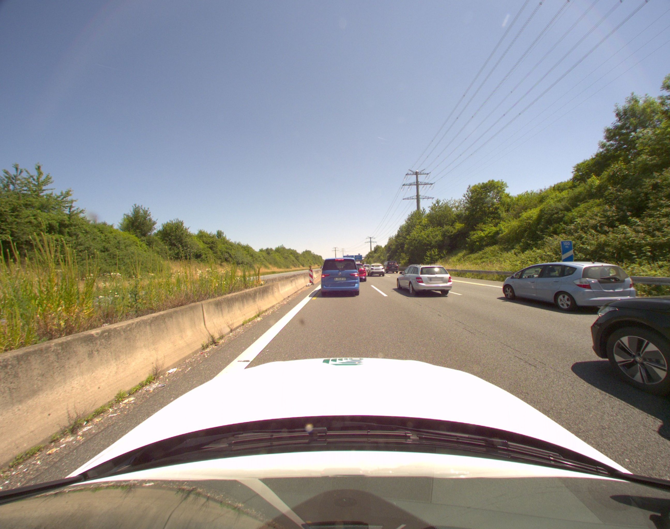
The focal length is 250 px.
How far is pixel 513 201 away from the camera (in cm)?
3585

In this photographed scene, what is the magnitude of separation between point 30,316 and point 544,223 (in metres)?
29.8

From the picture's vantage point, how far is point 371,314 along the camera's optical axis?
746 cm

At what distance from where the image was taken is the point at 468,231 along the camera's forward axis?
3912 centimetres

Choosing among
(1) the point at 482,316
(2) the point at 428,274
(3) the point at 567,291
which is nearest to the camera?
(1) the point at 482,316

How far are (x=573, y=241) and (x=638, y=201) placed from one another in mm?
3903

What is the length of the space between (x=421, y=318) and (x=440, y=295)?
536 cm

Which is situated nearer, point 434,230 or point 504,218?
point 504,218

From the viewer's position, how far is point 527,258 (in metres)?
20.8

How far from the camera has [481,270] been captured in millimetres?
23198

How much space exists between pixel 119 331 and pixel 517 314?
874cm

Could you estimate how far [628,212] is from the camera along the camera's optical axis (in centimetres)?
1552

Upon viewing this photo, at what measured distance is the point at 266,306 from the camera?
8.52 meters

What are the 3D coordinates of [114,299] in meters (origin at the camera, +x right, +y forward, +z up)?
(-3.53, 3.94, -0.57)

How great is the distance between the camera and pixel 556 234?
71.1 feet

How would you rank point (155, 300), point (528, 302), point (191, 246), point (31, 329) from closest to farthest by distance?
point (31, 329) < point (155, 300) < point (528, 302) < point (191, 246)

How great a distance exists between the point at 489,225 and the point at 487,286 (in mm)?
24222

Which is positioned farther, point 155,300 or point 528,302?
point 528,302

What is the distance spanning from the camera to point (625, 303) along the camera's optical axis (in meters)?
3.12

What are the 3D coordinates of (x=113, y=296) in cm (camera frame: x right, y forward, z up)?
(-347, 384, -50)

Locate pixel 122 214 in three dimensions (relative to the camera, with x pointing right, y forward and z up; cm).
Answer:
(-3128, 3611, 690)

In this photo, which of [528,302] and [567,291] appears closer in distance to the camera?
[567,291]

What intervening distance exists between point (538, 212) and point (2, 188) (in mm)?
48404
